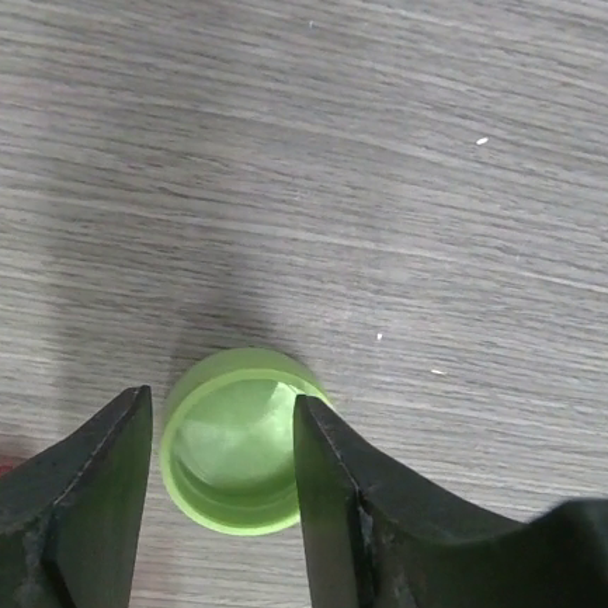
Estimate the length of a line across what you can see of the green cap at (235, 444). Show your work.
Actual size ≈ 5.1 cm
Edges: (217, 531), (257, 349)
Size in the image = √((257 - 217)² + (531 - 349)²) = 186 px
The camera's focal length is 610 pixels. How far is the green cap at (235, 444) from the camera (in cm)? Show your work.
Distance from the camera = focal length × actual size / size in the image = 610 × 5.1 / 186 = 16.7 cm
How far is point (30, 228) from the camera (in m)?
0.155
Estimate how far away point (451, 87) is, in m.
0.153
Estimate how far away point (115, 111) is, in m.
0.148
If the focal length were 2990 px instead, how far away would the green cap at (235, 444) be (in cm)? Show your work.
Distance from the camera = focal length × actual size / size in the image = 2990 × 5.1 / 186 = 82.0 cm
